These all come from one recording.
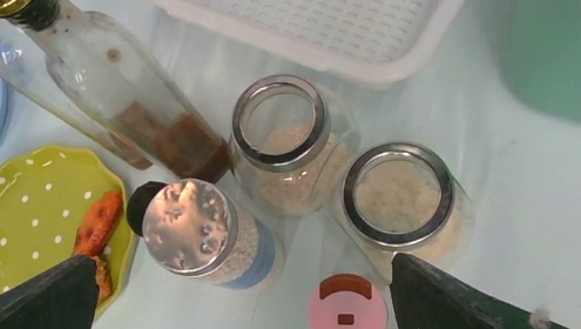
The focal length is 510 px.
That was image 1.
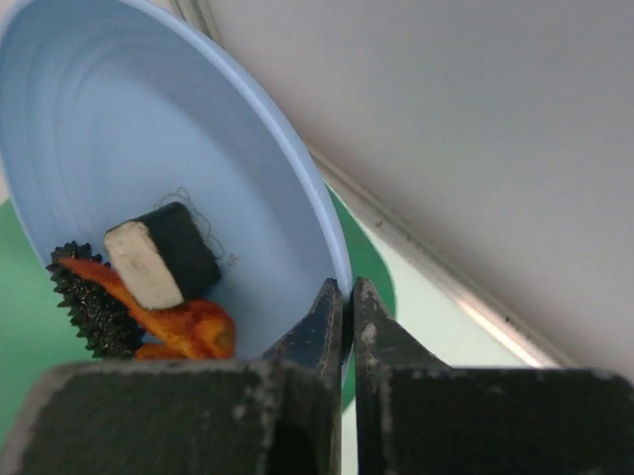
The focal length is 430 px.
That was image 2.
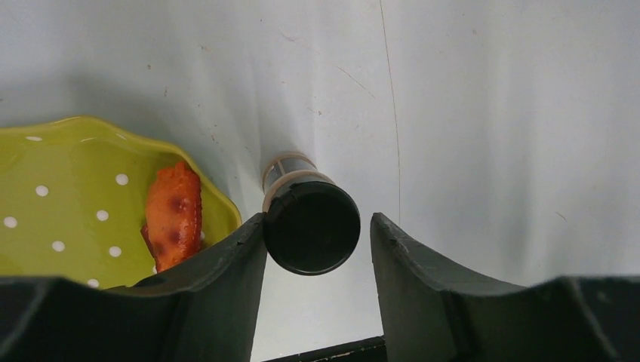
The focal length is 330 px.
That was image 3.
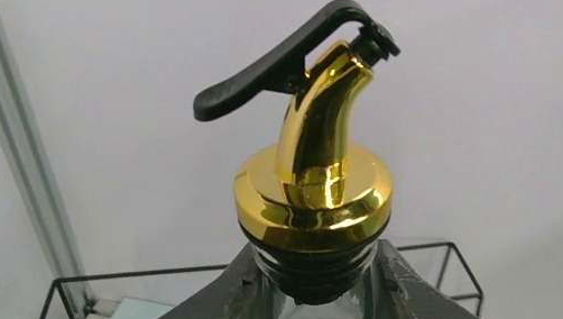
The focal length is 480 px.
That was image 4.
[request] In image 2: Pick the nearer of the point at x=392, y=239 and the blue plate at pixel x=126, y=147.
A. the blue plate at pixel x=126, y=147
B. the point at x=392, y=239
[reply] A
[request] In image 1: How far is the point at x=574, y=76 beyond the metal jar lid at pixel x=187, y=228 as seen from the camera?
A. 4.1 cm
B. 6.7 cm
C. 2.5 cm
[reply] B
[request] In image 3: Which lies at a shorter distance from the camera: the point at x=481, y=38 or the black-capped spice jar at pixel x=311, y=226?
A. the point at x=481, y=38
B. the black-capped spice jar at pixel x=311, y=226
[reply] B
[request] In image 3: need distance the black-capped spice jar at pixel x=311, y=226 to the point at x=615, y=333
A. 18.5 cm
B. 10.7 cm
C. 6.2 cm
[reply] B
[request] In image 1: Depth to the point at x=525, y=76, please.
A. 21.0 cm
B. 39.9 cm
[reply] B
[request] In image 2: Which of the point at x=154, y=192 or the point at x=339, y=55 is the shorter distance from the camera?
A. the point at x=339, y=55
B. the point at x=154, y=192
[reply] B
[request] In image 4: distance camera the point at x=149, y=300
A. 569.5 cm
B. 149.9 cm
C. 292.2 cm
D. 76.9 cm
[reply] D
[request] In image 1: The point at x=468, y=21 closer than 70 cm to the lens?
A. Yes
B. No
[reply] A
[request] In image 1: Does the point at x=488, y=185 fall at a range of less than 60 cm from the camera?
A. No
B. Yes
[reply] B
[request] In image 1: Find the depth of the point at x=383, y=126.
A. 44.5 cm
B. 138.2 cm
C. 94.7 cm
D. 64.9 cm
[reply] A
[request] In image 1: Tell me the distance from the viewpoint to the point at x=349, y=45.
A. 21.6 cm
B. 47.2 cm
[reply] B
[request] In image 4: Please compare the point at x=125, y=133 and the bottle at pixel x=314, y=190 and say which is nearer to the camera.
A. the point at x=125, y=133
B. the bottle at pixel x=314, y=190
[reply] B
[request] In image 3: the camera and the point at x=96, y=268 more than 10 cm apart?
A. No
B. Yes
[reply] B
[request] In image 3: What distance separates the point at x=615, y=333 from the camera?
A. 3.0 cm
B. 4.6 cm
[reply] A
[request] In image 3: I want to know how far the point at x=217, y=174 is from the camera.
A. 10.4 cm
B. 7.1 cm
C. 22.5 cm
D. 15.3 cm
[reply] C
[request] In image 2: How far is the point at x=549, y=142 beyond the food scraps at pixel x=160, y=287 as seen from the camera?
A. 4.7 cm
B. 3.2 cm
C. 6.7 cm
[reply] C
